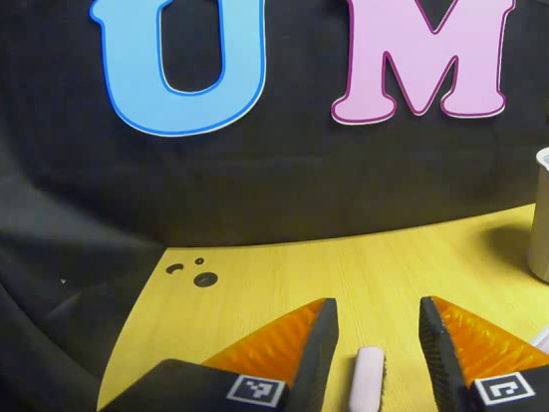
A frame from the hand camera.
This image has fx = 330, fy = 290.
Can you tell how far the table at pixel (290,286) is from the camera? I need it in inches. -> The table at pixel (290,286) sits about 21.8 inches away.
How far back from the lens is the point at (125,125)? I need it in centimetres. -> Roughly 48.2 centimetres.
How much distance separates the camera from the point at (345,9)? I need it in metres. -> 0.348 metres, roughly.
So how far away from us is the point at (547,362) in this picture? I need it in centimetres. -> Maybe 6.2 centimetres.
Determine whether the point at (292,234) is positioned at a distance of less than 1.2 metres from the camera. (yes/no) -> Yes
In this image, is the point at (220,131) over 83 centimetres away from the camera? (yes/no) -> No
